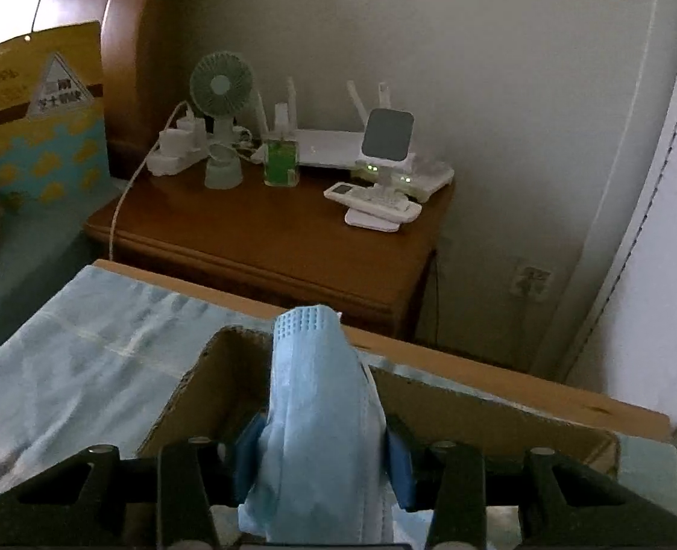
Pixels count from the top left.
Input: Find the distance between the spot at pixel <522, 117> and the camera. (in mm) Roughly is fine. Return JSON.
Output: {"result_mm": 690}
Input: From the camera, how far is the spot at pixel <325, 385> in mm? Roughly is fine. Return JSON.
Output: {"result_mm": 123}
Input: Has the spot at pixel <361, 198> got more than 400 millimeters of space between it and the camera? Return JSON.
Output: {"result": true}
Input: Tell me the distance between the camera and the spot at pixel <82, 320>. (in mm) Roughly is fine. Return JSON.
Output: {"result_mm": 345}
Input: Is the spot at pixel <176, 97> further back in the scene than the spot at pixel <616, 446>? Return JSON.
Output: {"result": true}
Input: How much distance lies between the spot at pixel <522, 117> and the spot at pixel <325, 385>, point to point in mm? Roughly is fine. Return JSON.
Output: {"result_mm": 717}
Input: Give the depth of the spot at pixel <507, 375> relative to the camera. (in mm) Roughly is fine. Return JSON.
Output: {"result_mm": 326}
Input: What's the distance between the spot at pixel <507, 375> and the spot at pixel <82, 320> in mm? Roughly is fine. Return JSON.
Output: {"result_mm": 358}
